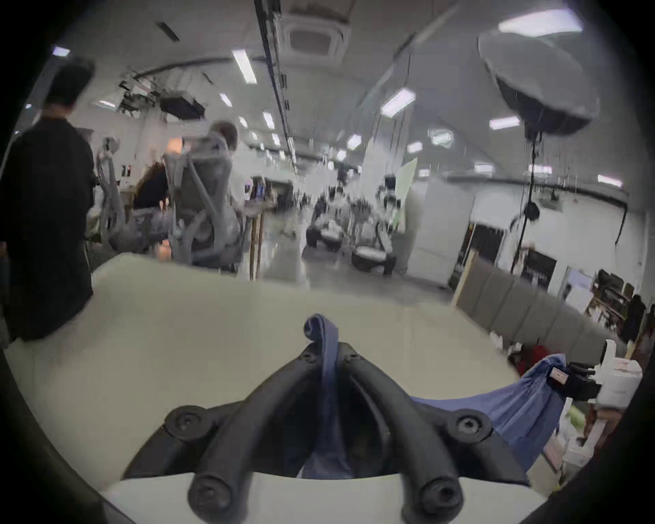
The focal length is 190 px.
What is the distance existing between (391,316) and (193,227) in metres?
1.078

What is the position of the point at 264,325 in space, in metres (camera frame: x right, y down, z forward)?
(-0.195, 0.196, 0.560)

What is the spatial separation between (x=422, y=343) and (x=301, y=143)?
25.042 ft

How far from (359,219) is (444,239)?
1.654m

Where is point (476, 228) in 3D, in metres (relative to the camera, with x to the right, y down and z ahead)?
(3.371, -0.776, 3.536)

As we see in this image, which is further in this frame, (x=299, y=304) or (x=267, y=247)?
(x=267, y=247)

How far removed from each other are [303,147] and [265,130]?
1.626 meters

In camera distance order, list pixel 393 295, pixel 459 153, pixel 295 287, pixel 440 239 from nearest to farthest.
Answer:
pixel 295 287, pixel 393 295, pixel 440 239, pixel 459 153

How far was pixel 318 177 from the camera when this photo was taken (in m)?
6.788

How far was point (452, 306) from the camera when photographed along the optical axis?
42.88 inches

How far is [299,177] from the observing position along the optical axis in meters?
6.745

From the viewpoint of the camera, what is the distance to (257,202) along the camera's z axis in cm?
156.3

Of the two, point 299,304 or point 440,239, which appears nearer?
point 299,304

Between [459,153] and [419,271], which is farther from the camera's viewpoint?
[459,153]

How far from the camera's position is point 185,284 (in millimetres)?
624

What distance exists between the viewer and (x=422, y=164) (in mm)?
6145

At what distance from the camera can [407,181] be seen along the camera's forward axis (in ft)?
10.979

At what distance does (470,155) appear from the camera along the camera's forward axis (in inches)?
223.65

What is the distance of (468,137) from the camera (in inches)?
194.80

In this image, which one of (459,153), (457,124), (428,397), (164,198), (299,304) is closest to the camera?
(428,397)

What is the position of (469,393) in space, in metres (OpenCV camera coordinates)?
(0.444, 0.410, 0.408)

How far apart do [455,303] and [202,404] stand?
1.345 m

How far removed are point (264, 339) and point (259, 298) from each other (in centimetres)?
22.7
